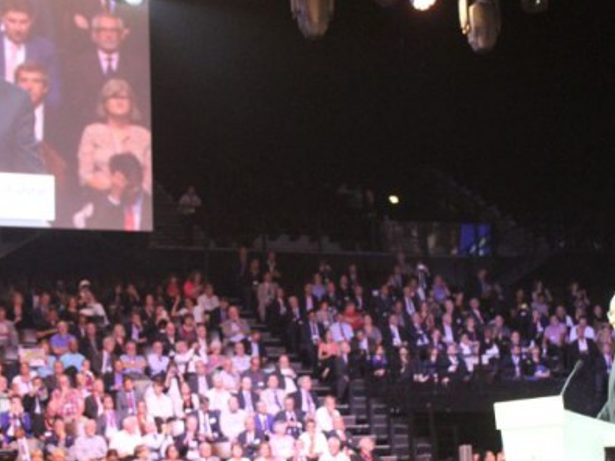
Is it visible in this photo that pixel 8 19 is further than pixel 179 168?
No

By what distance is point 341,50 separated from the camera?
20608 mm

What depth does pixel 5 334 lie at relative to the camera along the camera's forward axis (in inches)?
531

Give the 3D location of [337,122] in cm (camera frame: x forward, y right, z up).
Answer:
(2031, 48, 177)

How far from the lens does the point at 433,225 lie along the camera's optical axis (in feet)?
65.9

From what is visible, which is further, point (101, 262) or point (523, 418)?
point (101, 262)

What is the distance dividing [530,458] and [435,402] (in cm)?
1097

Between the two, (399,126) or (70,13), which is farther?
(399,126)

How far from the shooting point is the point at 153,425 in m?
12.1

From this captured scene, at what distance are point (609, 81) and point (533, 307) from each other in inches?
184

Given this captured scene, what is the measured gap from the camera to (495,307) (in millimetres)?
17659

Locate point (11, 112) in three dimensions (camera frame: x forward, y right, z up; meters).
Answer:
(13.68, -3.30, 1.31)

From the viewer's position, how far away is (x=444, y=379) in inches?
605

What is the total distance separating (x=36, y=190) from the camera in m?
13.6

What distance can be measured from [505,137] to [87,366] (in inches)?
395

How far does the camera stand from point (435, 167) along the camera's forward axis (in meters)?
21.0

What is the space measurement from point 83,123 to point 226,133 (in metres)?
5.76

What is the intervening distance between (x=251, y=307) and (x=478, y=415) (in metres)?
3.38

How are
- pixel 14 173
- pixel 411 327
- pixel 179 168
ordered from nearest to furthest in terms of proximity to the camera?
pixel 14 173, pixel 411 327, pixel 179 168

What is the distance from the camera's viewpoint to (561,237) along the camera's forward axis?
19.9 meters

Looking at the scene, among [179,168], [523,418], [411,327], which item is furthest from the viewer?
[179,168]

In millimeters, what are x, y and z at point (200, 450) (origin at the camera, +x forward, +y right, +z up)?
(11901, -1043, -2140)

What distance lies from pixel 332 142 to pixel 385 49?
1921 mm
